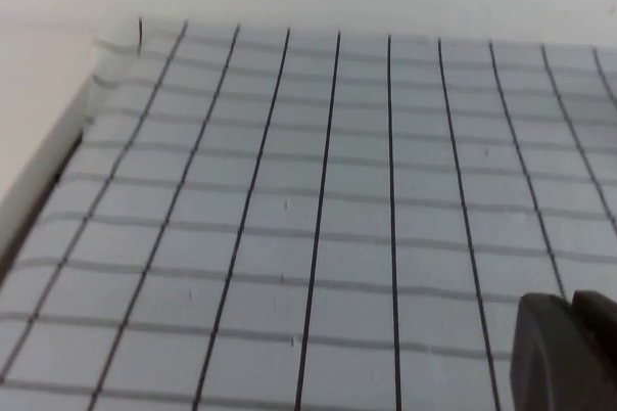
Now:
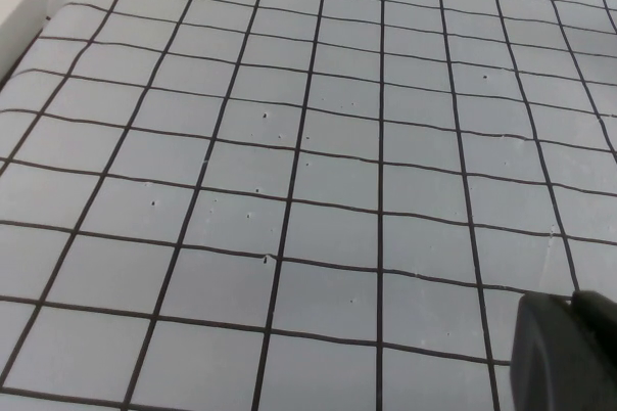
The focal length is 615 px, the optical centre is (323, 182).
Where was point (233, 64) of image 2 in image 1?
[255, 157]
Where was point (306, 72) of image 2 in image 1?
[322, 159]
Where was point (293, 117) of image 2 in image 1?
[312, 204]
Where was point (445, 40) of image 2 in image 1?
[449, 117]
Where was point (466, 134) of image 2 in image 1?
[471, 211]
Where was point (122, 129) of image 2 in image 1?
[158, 228]
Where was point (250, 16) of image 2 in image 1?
[269, 110]
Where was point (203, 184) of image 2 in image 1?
[233, 274]
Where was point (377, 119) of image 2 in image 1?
[388, 199]
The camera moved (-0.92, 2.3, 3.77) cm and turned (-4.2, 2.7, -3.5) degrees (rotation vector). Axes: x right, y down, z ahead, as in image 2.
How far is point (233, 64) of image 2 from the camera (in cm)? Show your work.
Match in image 1: (255, 157)
Lens distortion: small
With the camera's turn undone = (255, 157) rotated by (4.2, -2.7, 3.5) degrees = (228, 106)
Shift in y = 106 - 64 = 42 px
Pixels from centre = 106 - 182 = -76 px
Depth = (focal length · move down - pixels from centre · move ahead) / shift = (615 · 2.3 - (-76) · 3.77) / 42 = (1414.5 - (-286.52)) / 42 = 1701.02 / 42 = 40.5 cm
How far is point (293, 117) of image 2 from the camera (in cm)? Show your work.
Match in image 1: (312, 204)
Lens distortion: small
With the camera's turn undone = (312, 204) rotated by (4.2, -2.7, 3.5) degrees = (283, 157)
Shift in y = 157 - 117 = 40 px
Pixels from centre = 157 - 182 = -25 px
Depth = (focal length · move down - pixels from centre · move ahead) / shift = (615 · 2.3 - (-25) · 3.77) / 40 = (1414.5 - (-94.25)) / 40 = 1508.75 / 40 = 37.7 cm
